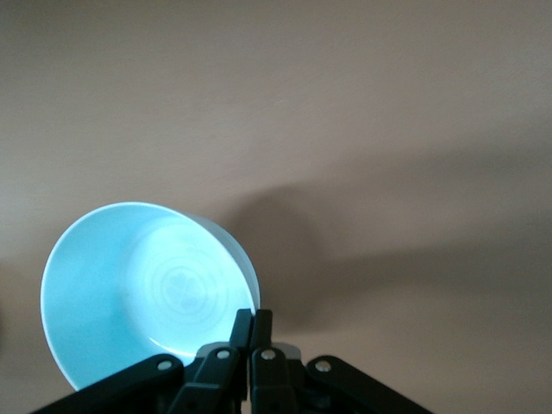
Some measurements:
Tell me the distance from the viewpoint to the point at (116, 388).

It's 3.9 inches away.

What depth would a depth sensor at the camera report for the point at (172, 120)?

It's about 10.5 inches away.

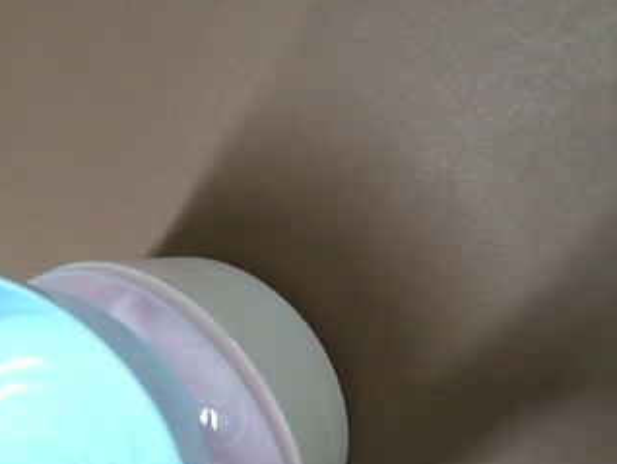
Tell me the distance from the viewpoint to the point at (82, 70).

It's 9.7 inches away.

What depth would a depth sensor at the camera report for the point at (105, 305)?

It's about 7.2 inches away.

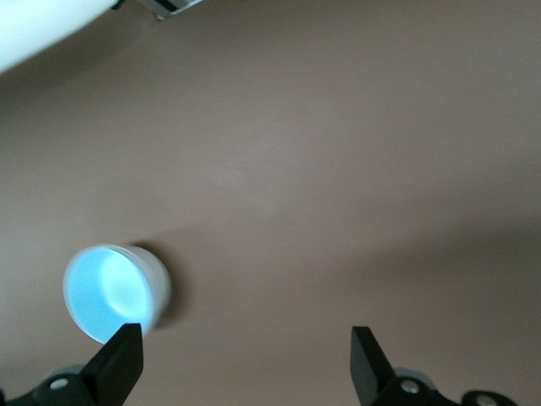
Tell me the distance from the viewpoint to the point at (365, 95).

It's 14.6 inches away.

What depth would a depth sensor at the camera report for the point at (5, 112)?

It's about 19.9 inches away.

